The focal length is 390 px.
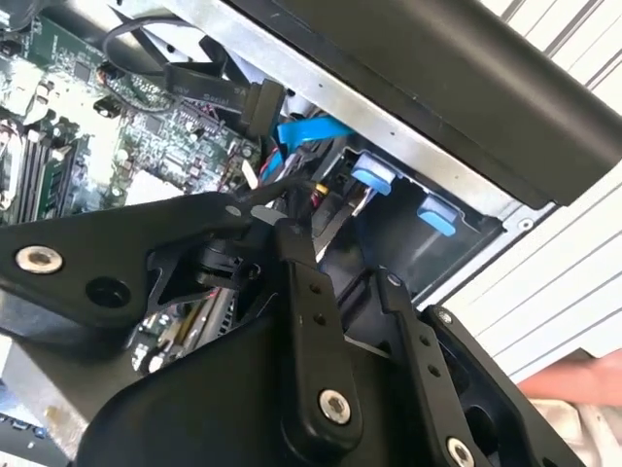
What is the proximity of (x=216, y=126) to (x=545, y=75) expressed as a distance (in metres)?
0.23

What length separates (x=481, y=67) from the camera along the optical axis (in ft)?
0.39

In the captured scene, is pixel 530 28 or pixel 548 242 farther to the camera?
pixel 548 242

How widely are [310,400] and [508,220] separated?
0.11 metres

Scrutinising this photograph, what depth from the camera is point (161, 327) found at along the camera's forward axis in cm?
42.4

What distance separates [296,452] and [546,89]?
0.415 feet

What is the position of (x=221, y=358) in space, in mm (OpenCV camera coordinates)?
(-17, 24, 72)

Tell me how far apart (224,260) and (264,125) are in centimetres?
3.9

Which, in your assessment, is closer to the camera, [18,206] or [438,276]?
[438,276]

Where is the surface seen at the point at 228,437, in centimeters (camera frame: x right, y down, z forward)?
(-1.3, 3.2, 6.0)

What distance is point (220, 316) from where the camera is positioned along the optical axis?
10.86 inches

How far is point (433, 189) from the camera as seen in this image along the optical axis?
154 mm

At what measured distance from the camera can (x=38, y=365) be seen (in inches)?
2.50

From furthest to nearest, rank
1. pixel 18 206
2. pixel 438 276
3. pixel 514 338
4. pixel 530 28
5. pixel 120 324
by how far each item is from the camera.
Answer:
pixel 514 338
pixel 18 206
pixel 530 28
pixel 438 276
pixel 120 324

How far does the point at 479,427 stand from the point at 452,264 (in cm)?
8.0

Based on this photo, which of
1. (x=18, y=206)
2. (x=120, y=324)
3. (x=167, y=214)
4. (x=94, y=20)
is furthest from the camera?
(x=18, y=206)

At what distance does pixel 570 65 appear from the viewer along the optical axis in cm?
25.4

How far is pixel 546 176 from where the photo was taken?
131mm

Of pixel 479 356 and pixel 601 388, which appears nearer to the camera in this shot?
pixel 479 356

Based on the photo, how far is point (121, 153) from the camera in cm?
32.2

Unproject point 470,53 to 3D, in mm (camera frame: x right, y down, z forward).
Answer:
(49, -54, 116)

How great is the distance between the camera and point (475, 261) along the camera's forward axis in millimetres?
156

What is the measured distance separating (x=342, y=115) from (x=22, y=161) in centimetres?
33.0
